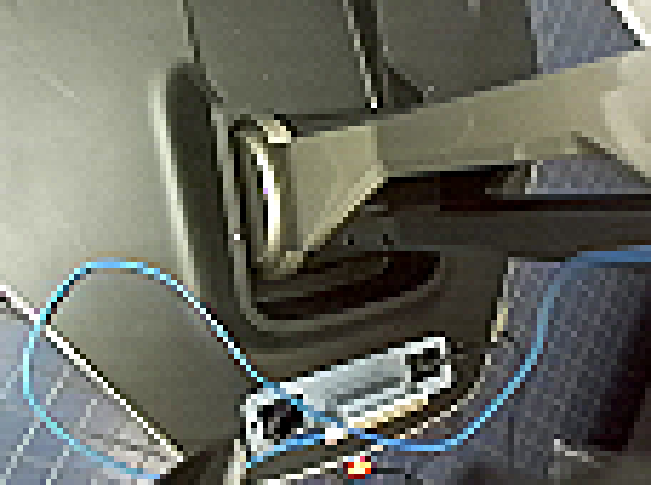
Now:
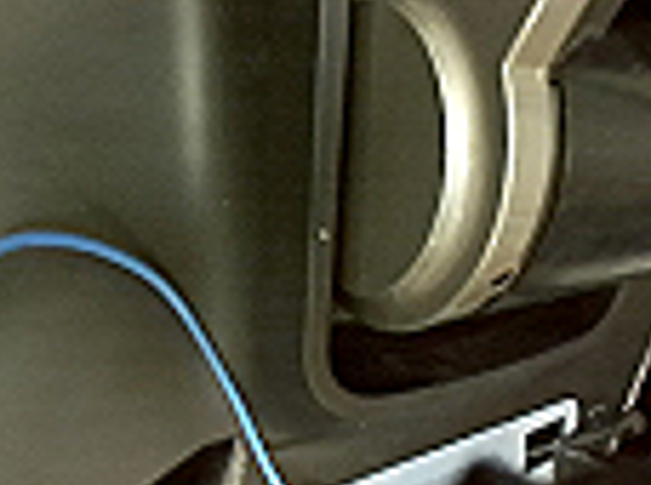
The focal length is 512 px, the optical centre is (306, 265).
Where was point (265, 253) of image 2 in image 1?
[214, 252]
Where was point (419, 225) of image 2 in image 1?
[266, 222]
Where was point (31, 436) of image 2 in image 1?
[114, 347]
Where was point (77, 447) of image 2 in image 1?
[135, 353]
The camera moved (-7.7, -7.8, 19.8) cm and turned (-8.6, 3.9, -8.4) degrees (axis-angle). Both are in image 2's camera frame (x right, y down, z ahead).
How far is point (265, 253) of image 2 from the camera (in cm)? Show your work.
Match in image 1: (214, 252)
Lens distortion: small
Corrected for the turn = (214, 252) rotated by (8.6, -3.9, 8.4) degrees = (184, 157)
Shift in y = 157 − 253 = -96 px
Pixels from centre = 157 − 265 = -108 px
Depth = (focal length × move down − pixels from centre × move ahead) / shift = (512 × (-7.8) − (-108) × 19.8) / (-96) = (-3993.6 − (-2138.4)) / (-96) = -1855.2 / (-96) = 19.3 cm
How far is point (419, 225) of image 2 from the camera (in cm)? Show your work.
Match in image 1: (266, 222)
Lens distortion: small
Corrected for the turn = (266, 222) rotated by (8.6, -3.9, 8.4) degrees = (242, 134)
Shift in x = 242 − 419 = -177 px
Pixels from centre = 242 − 306 = -64 px
Depth = (focal length × move right − pixels from centre × move ahead) / shift = (512 × (-7.7) − (-64) × 19.8) / (-177) = (-3942.4 − (-1267.2)) / (-177) = -2675.2 / (-177) = 15.1 cm
